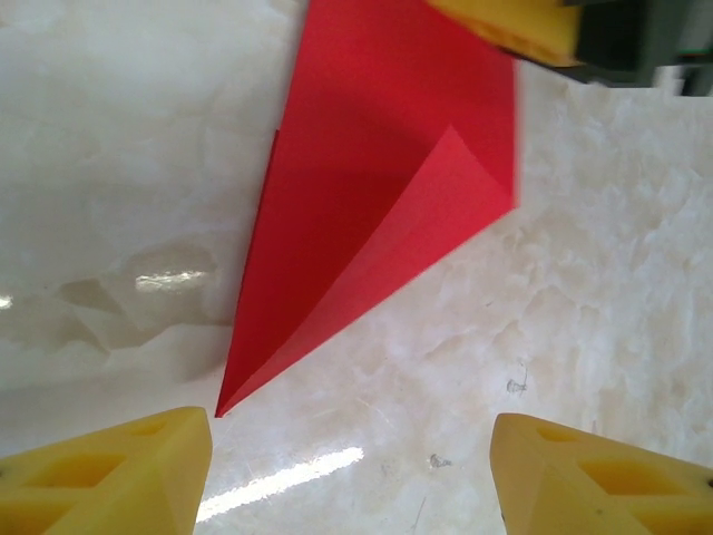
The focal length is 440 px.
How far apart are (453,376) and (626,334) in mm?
141

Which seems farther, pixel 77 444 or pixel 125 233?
pixel 125 233

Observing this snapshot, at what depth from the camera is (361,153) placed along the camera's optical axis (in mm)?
157

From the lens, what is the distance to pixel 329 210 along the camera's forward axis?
0.489 ft

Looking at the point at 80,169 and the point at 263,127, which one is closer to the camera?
the point at 80,169

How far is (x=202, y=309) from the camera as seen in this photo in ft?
0.42

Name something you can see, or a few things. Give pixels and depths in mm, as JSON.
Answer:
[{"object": "paper", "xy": [368, 190], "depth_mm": 157}]

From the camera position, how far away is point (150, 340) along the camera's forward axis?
0.12m

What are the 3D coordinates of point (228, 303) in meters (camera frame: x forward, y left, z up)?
(0.134, 0.037, -0.010)

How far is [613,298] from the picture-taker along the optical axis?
0.814ft

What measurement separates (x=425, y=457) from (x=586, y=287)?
132 millimetres

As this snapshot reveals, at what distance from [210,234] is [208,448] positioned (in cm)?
6.3

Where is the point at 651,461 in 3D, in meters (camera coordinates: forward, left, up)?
(0.069, -0.048, -0.030)

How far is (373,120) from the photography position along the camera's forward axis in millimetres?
159

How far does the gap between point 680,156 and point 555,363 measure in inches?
7.44

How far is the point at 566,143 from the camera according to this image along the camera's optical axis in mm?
226

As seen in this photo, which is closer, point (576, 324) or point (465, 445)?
point (465, 445)

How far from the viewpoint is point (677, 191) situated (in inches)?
11.52
